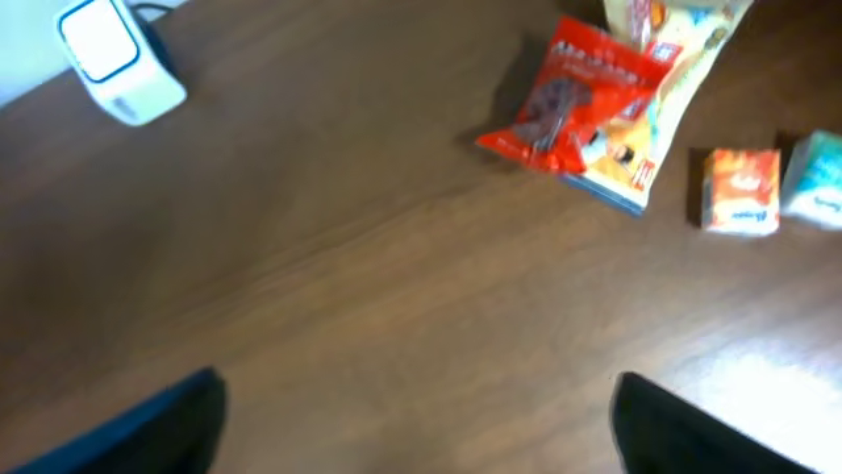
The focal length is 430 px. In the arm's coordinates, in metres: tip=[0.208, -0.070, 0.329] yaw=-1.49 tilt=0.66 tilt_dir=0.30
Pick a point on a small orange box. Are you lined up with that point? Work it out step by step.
Small orange box: at (740, 191)
Spot straight below the gripper: (477, 343)
Offset right in the picture ~ 0.240 m
Offset up in the picture ~ 0.135 m
Picture right, in the arm's axes = (cos(yaw), sin(yaw)) = (cos(-1.49), sin(-1.49)) = (0.081, -0.997)
Picture up, in the arm's axes = (-sin(yaw), cos(yaw)) = (0.997, 0.081)
Move = offset right * picture right + offset up * picture up = 0.240 * (0.081, -0.997) + 0.135 * (0.997, 0.081) = (0.154, -0.228) m
New position = tip + move = (0.208, -0.070) + (0.154, -0.228) = (0.362, -0.298) m
Distance to move = sqrt(0.154**2 + (-0.228)**2) = 0.275 m
Lined up (within 0.02 m)? 0.275 >= 0.02, so no
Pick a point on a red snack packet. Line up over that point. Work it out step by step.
Red snack packet: at (578, 112)
Spot straight below the gripper: (477, 343)
Offset right in the picture ~ 0.097 m
Offset up in the picture ~ 0.201 m
Picture right, in the arm's axes = (cos(yaw), sin(yaw)) = (cos(-1.49), sin(-1.49)) = (0.081, -0.997)
Picture up, in the arm's axes = (-sin(yaw), cos(yaw)) = (0.997, 0.081)
Move = offset right * picture right + offset up * picture up = 0.097 * (0.081, -0.997) + 0.201 * (0.997, 0.081) = (0.208, -0.080) m
New position = tip + move = (0.208, -0.070) + (0.208, -0.080) = (0.416, -0.150) m
Distance to move = sqrt(0.208**2 + (-0.080)**2) = 0.223 m
Already lined up (within 0.02 m)? 0.223 >= 0.02, so no
